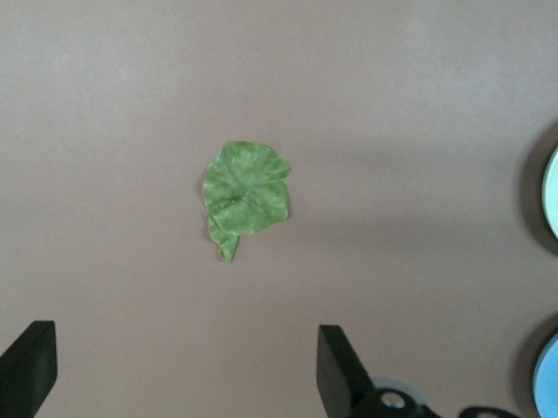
To center on the lettuce @ column 246, row 190, the arm must translate right.
Relative to where the jaws point in the wrist view, the lettuce @ column 246, row 190 is 0.016 m up.
Ignoring sideways offset, the lettuce @ column 246, row 190 is ahead of the fingertips along the gripper's pointing direction by 0.366 m.
